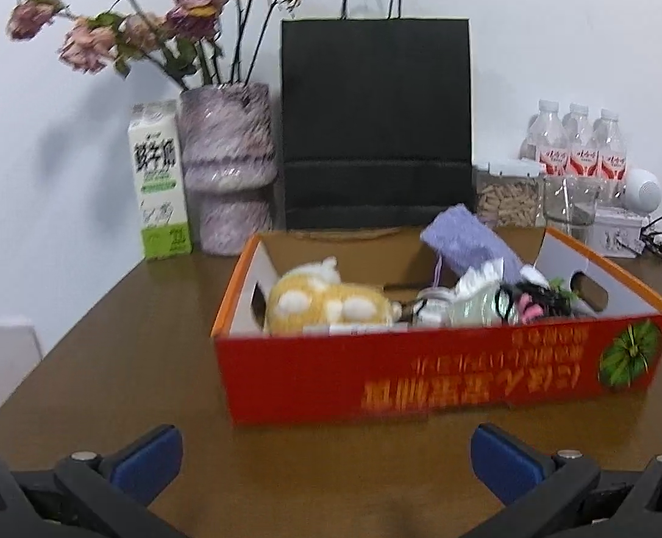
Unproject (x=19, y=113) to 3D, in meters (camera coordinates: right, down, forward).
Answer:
(-0.576, -0.309, 0.672)

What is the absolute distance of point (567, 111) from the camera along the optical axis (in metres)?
0.667

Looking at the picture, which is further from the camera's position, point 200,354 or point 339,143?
point 339,143

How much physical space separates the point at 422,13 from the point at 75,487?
73.9 cm

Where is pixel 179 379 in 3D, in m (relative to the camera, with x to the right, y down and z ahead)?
(-0.122, 0.087, 0.345)

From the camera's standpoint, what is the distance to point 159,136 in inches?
23.76

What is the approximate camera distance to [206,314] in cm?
46.0

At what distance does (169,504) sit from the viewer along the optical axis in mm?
221

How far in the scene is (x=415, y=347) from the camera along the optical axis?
26.3cm

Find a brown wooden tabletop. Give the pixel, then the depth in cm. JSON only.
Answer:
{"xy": [136, 346], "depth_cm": 39.8}

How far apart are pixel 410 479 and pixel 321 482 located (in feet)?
0.168

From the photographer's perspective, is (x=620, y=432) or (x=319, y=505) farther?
(x=620, y=432)

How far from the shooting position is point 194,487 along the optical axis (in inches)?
9.27

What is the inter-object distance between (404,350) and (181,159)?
49.0 cm

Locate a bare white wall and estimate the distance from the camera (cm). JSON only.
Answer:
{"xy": [605, 17], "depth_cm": 60.4}

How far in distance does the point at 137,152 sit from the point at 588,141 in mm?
702

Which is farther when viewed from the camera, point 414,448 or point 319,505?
point 414,448

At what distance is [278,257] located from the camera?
481 millimetres

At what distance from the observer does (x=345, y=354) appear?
10.38 inches

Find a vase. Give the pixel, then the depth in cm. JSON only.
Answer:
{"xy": [227, 164], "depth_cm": 58.8}
